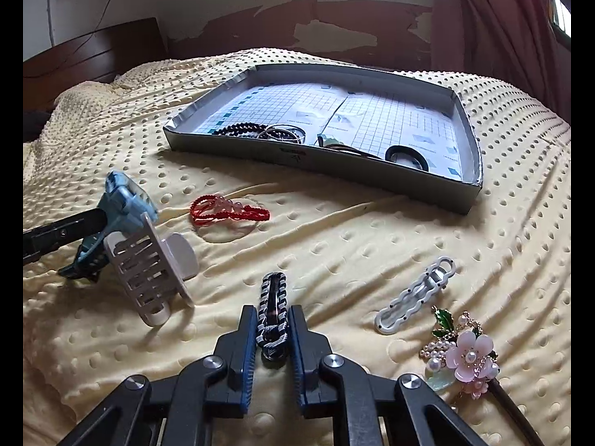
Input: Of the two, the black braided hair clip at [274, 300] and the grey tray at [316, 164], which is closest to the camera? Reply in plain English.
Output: The black braided hair clip, by the look of it.
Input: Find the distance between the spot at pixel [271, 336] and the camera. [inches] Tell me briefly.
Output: 3.9 inches or so.
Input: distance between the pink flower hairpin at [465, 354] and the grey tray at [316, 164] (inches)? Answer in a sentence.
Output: It comes to 6.9 inches.
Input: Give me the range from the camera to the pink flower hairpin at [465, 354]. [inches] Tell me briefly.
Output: Close to 3.4 inches.
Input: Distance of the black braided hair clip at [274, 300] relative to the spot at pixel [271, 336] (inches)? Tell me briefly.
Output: Around 0.9 inches.
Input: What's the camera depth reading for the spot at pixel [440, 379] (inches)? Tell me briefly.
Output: About 3.4 inches from the camera.
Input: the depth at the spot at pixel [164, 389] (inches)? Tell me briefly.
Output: 2.3 inches.
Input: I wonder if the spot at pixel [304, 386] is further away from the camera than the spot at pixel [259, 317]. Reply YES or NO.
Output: NO
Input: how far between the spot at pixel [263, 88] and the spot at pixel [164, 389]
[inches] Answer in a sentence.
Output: It comes to 16.7 inches.
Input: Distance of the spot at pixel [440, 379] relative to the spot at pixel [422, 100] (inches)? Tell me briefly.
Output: Best guess: 14.5 inches.
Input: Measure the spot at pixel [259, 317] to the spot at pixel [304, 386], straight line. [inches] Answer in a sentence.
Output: It comes to 2.0 inches.
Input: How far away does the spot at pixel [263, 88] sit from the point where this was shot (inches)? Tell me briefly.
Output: Maybe 15.0 inches.
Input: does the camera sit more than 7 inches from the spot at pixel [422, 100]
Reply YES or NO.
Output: YES
